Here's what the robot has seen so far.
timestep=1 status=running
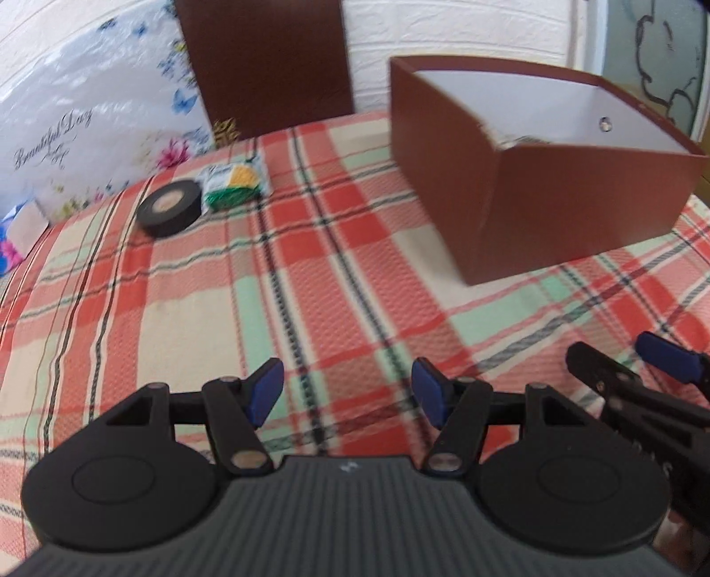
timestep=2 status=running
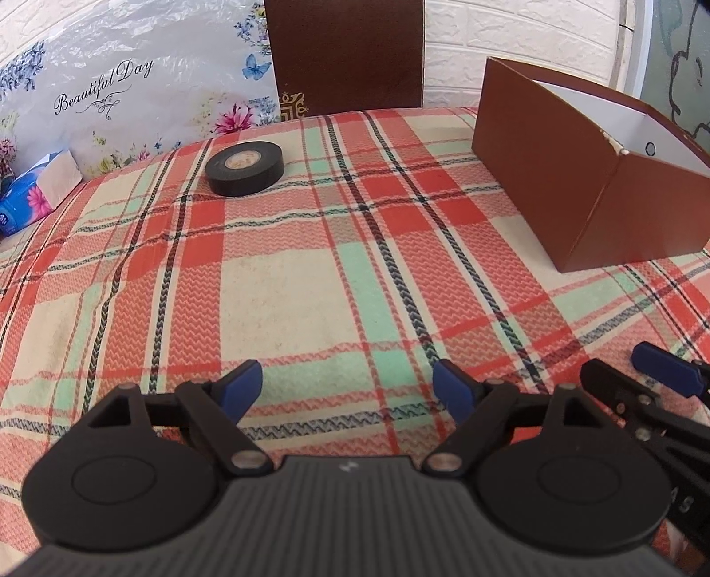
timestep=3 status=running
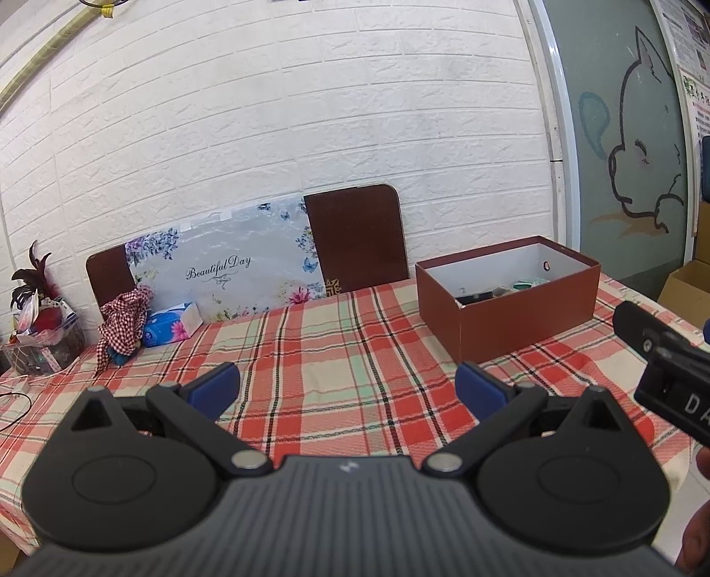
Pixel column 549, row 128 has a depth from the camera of 28.3 inches.
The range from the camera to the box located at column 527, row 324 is 17.0 inches.
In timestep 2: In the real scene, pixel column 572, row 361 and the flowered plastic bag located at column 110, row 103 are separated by 21.6 inches, point to point.
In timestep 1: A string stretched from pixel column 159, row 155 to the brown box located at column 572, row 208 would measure 18.6 inches.
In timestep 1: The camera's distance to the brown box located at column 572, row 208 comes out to 6.3 inches.
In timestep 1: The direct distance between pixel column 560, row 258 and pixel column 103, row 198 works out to 22.2 inches.
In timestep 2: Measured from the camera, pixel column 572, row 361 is 6.0 inches away.
